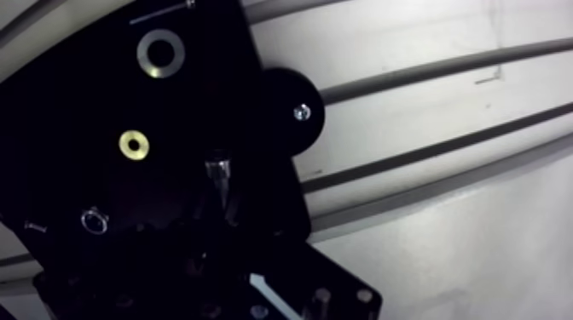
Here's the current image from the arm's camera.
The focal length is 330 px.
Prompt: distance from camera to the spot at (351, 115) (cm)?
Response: 16.6 centimeters

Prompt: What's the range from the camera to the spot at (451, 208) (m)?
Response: 0.193 meters

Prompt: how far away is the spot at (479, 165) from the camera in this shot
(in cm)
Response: 19.0 centimeters

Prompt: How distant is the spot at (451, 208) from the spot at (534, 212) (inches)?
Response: 3.7 inches

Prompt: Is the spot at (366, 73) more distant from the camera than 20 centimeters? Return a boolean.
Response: false

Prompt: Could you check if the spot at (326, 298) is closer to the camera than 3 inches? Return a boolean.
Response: false

